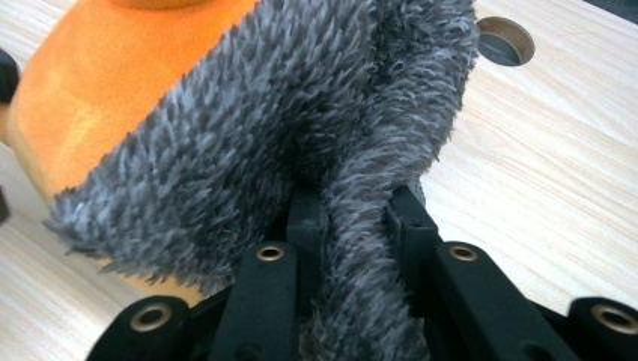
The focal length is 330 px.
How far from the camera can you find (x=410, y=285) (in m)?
0.078

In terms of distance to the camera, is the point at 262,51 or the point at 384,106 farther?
the point at 384,106

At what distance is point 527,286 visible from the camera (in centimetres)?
18.4

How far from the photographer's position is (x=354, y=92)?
0.086 meters

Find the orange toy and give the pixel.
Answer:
[113,91]

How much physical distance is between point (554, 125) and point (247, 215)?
23.4cm

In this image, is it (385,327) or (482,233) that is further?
(482,233)

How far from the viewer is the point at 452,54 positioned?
0.303 ft

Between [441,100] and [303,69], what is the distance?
42 millimetres

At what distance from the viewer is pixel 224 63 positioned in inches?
2.78

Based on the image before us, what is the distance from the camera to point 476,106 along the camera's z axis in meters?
0.227

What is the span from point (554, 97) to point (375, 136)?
21.7 cm

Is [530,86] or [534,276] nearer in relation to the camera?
[534,276]

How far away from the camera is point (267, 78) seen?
0.240 ft

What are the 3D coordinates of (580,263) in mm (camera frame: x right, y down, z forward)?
(155, 49, 191)

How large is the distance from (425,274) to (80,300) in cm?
17.8

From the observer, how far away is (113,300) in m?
0.168

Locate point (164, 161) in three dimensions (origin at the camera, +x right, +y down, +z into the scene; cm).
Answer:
(-3.3, -0.4, 7.1)
